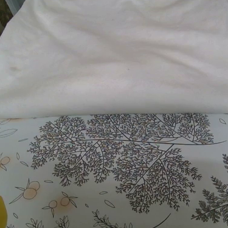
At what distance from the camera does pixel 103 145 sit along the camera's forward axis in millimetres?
198

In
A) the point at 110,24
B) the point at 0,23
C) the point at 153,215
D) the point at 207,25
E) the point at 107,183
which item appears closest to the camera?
the point at 153,215

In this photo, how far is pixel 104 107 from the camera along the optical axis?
0.675 ft

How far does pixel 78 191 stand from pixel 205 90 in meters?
0.126

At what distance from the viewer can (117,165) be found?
18.4 centimetres

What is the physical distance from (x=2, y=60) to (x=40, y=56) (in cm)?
4.0

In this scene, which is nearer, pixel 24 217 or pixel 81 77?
pixel 24 217

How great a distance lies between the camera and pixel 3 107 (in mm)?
226

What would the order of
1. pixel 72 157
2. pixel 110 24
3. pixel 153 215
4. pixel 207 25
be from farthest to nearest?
pixel 110 24 > pixel 207 25 > pixel 72 157 > pixel 153 215

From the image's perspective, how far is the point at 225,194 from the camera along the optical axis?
0.505 feet

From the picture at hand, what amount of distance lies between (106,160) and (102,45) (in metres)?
0.128

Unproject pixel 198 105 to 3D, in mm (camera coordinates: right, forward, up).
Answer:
(67, 187, 7)

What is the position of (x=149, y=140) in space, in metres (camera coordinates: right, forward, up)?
(0.029, 0.193, -0.022)

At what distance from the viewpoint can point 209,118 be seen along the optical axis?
0.198 metres

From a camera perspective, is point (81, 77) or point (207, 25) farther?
point (207, 25)

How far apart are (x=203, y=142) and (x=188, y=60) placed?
7.9 centimetres

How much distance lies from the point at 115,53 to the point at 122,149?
0.099m

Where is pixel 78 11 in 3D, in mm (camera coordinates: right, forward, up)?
(-50, 330, 142)

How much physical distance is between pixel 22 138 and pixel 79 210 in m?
0.093

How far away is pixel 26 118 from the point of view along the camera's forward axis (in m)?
0.237

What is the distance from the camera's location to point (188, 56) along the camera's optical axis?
8.67 inches

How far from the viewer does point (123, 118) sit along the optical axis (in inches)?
8.43

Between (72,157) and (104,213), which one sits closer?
(104,213)
